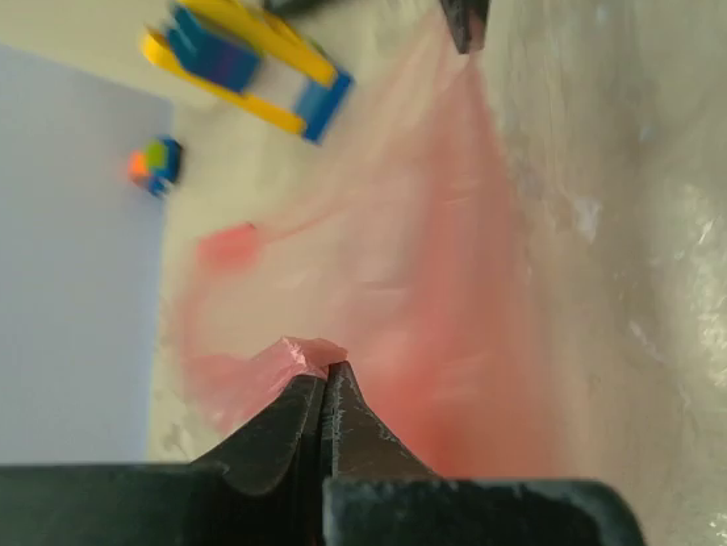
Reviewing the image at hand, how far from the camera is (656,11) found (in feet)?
0.823

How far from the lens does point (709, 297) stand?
21.7 centimetres

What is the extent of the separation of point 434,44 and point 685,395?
0.265 m

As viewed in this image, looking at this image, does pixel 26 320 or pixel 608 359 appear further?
pixel 26 320

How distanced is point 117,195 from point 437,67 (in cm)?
51.0

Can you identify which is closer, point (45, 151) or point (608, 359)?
point (608, 359)

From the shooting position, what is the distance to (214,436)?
1.603 feet

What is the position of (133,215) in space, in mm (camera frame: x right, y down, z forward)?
(-315, -79, 696)

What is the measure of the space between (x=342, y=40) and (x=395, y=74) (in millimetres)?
83

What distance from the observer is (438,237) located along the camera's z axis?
0.330 metres

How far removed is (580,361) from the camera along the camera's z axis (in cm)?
25.2

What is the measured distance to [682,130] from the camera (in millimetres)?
234

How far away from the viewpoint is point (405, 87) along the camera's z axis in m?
0.368

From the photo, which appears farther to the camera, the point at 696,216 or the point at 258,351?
the point at 258,351

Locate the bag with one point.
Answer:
(427, 283)

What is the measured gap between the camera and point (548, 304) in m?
0.268

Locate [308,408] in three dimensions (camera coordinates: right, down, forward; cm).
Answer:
(-1.1, 2.7, 10.2)

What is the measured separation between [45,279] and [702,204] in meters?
0.662
